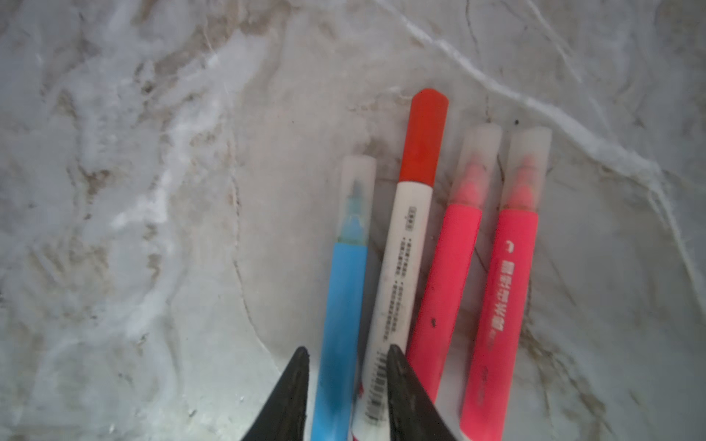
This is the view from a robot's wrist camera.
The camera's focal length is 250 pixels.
Prompt: From the camera's angle, does the blue pen at (339, 352) head right if it's pushed at the pink pen at (486, 397)?
Response: yes

Prompt: Slicing the image top to bottom at a point between the pale translucent cap at (530, 143) and the blue pen at (339, 352), would the pale translucent cap at (530, 143) be in the left or right half?
Response: right

Prompt: If the photo is rotated 90 degrees clockwise, which ends up farther right: the pale translucent cap at (530, 143) or the pink pen at (486, 397)?
Response: the pale translucent cap

Prompt: If I want a cropped picture showing the frosted cap at (359, 164) without the pale translucent cap at (530, 143), should I cut from the right or left side?
Response: right

Prompt: Working rightmost-first in the camera view, which should be grasped before the other, the frosted cap at (359, 164) or the pink pen at (486, 397)?
Response: the pink pen

